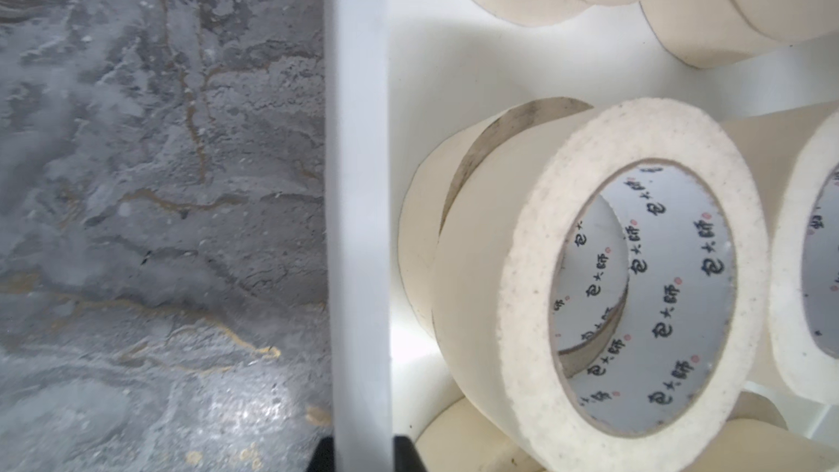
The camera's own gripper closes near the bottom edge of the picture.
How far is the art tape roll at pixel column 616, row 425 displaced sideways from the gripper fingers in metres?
0.075 m to the right or so.
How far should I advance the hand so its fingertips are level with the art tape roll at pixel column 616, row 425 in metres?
The art tape roll at pixel column 616, row 425: 0.013 m.
